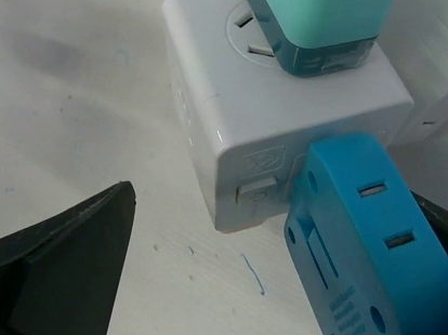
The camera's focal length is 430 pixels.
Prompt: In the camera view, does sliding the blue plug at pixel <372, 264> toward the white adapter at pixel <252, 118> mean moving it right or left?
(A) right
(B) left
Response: (B)

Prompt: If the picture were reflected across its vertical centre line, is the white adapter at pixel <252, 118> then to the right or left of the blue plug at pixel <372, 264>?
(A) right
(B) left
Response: (A)

